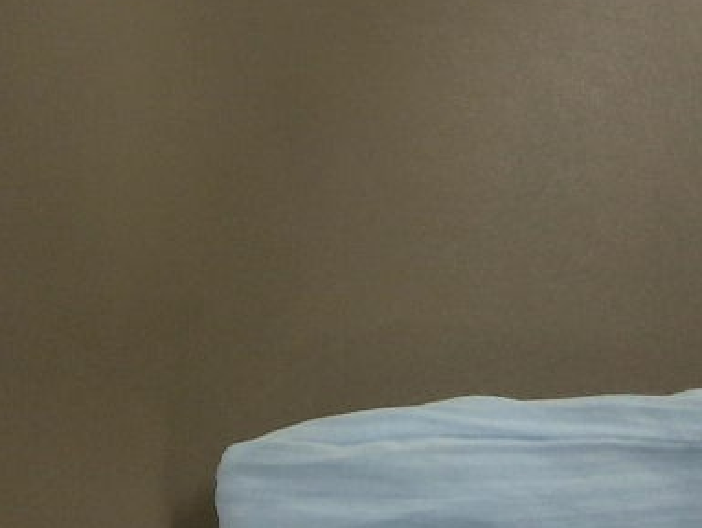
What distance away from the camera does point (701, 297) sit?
24.6 cm

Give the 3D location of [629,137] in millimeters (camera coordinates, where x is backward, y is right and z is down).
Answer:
(-255, 82, -38)

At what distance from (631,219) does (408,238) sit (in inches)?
2.57

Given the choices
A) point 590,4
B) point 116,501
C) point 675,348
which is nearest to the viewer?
point 116,501

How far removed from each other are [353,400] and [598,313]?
0.073m

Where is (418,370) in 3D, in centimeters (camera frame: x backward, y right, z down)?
(-23.2, 1.8, 2.9)

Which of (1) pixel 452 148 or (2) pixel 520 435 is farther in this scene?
(1) pixel 452 148

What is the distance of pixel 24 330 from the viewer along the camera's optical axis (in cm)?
22.5

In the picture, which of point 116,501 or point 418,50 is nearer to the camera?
point 116,501

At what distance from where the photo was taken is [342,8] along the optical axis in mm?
253

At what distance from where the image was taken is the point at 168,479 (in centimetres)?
22.1

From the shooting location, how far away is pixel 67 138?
23.6cm

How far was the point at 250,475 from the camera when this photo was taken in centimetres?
20.4

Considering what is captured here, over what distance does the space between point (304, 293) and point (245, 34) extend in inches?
3.12

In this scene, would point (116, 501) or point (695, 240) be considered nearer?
point (116, 501)

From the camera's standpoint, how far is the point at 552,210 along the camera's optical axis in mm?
247

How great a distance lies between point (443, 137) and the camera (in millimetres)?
248

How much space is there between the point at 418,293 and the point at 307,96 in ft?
0.214

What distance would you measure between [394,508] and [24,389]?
99 millimetres

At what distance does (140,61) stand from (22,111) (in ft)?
0.118

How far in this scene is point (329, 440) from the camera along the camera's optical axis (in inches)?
8.15

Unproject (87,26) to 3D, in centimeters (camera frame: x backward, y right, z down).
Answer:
(-24.4, -7.7, -6.9)

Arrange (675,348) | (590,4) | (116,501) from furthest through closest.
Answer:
1. (590,4)
2. (675,348)
3. (116,501)
